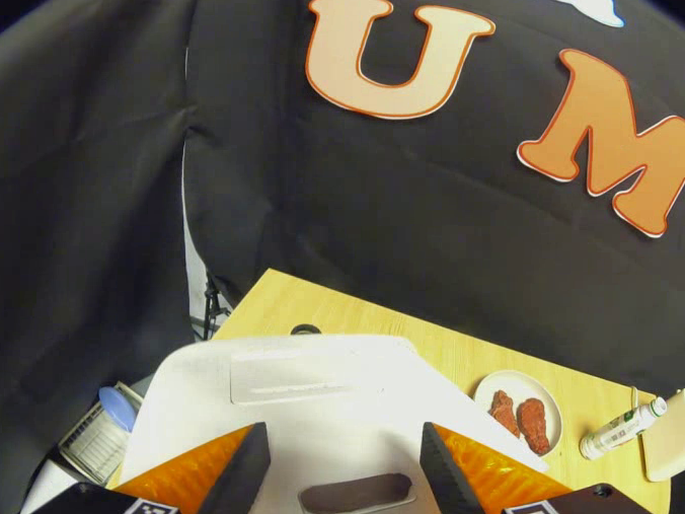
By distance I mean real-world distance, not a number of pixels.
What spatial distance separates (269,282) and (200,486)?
557mm

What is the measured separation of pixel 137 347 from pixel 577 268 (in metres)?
1.167

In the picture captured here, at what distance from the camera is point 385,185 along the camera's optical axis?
22.62 inches

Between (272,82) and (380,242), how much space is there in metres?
0.438

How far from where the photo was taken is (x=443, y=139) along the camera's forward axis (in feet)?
1.603

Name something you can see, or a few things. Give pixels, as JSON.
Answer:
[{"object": "rice cooker lid", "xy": [304, 411]}]

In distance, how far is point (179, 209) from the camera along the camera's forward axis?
785 mm

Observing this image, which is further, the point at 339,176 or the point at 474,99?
the point at 339,176

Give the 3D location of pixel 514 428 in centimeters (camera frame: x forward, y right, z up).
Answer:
(38.2, 26.9, -29.0)

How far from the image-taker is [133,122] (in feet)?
1.659

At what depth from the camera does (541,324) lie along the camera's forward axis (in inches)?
23.23

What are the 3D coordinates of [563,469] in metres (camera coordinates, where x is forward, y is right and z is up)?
(0.337, 0.385, -0.393)

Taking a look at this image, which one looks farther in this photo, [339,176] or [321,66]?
[339,176]

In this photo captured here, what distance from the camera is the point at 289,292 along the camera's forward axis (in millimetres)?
609

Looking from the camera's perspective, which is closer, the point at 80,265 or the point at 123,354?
the point at 80,265

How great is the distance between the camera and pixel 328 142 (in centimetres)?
57.1

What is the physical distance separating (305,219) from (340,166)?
0.159m

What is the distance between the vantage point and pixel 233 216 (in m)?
0.781
